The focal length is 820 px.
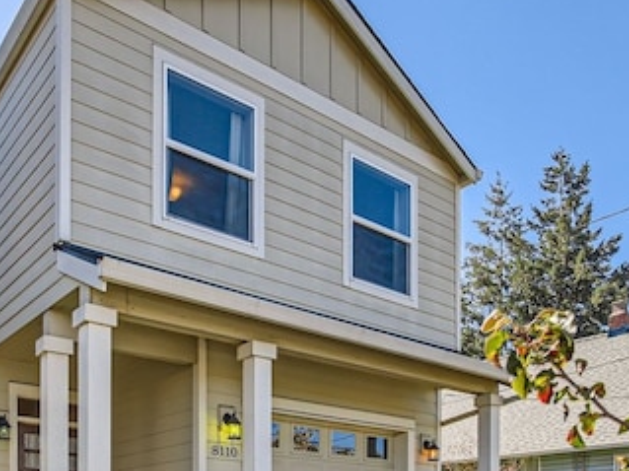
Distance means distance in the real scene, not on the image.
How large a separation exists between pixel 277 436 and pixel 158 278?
2.86 m

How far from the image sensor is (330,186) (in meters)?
8.32

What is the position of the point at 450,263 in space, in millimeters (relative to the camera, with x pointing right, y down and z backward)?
(1581, 332, -9778)

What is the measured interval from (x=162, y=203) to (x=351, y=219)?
8.03ft

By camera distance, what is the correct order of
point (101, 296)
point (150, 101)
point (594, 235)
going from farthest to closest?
point (594, 235)
point (150, 101)
point (101, 296)

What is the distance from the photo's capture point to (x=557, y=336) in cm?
169

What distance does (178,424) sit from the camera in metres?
7.44

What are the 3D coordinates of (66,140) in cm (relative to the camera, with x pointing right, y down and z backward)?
(-186, -71, -613)

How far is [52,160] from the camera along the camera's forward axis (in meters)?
6.28

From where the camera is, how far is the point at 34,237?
660cm

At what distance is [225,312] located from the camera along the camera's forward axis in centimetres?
652

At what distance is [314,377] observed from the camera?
842 cm

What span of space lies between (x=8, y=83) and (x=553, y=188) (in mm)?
27973

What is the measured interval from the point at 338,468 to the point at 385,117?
12.6ft

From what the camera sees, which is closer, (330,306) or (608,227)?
(330,306)

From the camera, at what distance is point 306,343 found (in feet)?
23.8

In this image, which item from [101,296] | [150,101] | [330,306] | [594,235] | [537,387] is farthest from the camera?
[594,235]

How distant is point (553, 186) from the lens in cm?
3276

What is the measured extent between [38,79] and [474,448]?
1323 centimetres

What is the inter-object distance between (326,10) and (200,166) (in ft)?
8.65

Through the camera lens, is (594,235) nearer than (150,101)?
No

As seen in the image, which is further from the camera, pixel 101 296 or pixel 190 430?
pixel 190 430

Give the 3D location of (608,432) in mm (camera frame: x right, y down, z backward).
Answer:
(5057, 3415, -14381)
